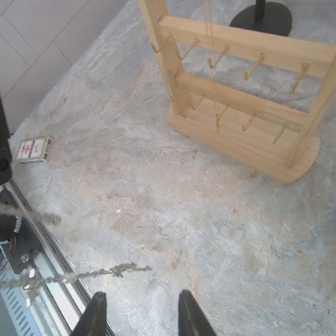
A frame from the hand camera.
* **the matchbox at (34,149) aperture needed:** 63 mm
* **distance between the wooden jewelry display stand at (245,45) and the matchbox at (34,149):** 500 mm
